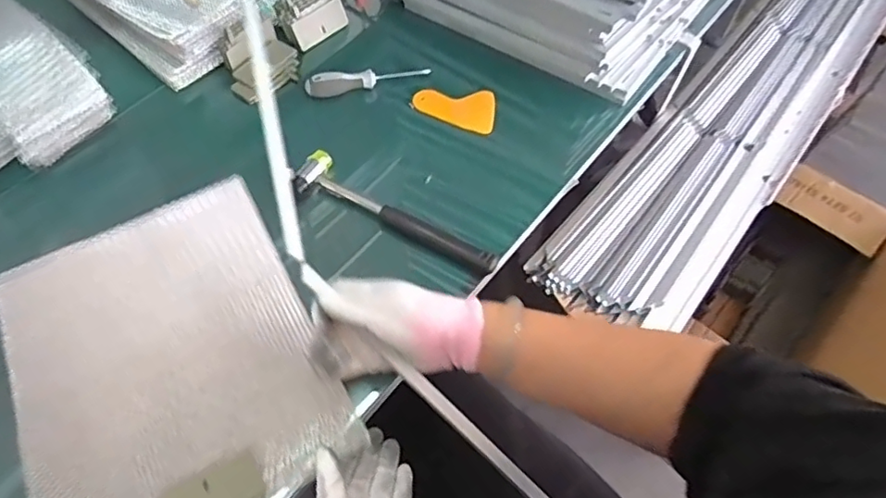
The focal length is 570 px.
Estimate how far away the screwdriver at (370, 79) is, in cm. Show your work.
Opposite edges: (306, 79), (428, 74)
True size across the view ≈ 15.8 cm
Size in pixels = √((428 - 306)² + (79 - 74)²) = 122 px
Depth = focal length · true size / size in pixels = 570 · 15.8 / 122 = 73.8 cm
